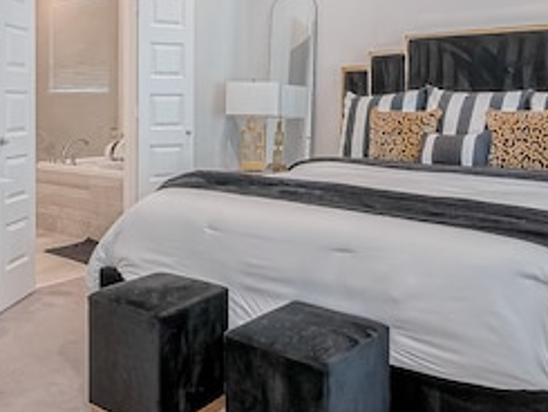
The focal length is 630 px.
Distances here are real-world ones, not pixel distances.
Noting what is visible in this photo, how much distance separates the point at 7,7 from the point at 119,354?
2.23 m

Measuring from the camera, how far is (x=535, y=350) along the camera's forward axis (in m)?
1.84

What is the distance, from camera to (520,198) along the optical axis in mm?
2729

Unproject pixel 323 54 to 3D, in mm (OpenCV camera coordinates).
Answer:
(397, -1235, 4982)

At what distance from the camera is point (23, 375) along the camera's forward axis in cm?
285

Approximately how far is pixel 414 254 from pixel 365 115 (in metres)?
2.29

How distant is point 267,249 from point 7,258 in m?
1.97

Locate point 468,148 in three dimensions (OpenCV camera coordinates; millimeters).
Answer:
(1086, -335, 3544)

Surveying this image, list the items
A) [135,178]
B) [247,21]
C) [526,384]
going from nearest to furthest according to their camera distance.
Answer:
[526,384]
[135,178]
[247,21]

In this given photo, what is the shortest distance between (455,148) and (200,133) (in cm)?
228

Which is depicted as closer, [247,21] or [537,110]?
[537,110]

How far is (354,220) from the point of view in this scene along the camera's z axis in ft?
7.45

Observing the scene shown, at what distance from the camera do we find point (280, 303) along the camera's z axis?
2379 millimetres

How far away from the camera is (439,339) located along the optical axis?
6.54 ft

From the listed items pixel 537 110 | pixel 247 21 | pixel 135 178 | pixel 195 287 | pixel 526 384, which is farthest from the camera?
pixel 247 21

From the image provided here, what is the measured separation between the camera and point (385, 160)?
3820 millimetres

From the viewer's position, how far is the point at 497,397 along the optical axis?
194 cm

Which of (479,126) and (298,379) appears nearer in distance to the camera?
(298,379)

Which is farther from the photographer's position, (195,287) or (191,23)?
(191,23)

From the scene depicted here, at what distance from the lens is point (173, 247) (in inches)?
106

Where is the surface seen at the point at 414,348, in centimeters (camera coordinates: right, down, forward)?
(43, 42, 206)

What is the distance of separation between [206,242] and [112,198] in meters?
2.82

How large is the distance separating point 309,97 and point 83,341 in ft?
8.75
